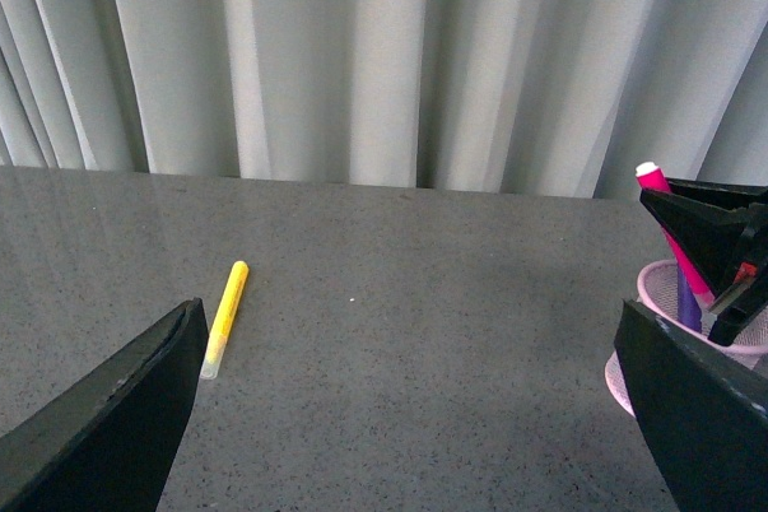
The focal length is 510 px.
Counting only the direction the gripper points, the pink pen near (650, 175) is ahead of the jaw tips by 0.211 meters.
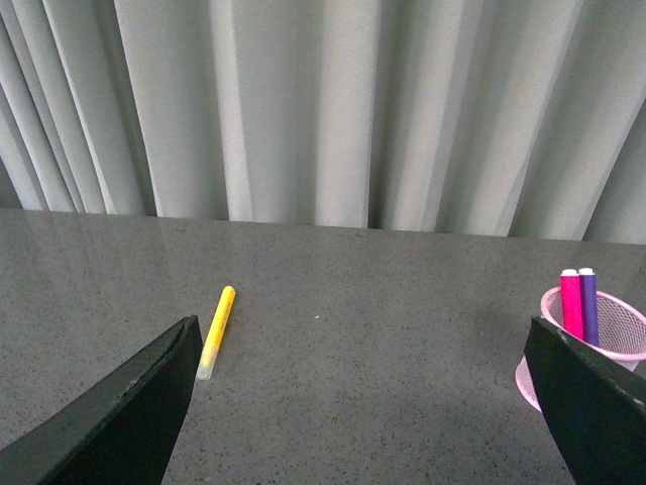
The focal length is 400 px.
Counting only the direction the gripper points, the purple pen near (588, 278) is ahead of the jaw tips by 0.229 meters.
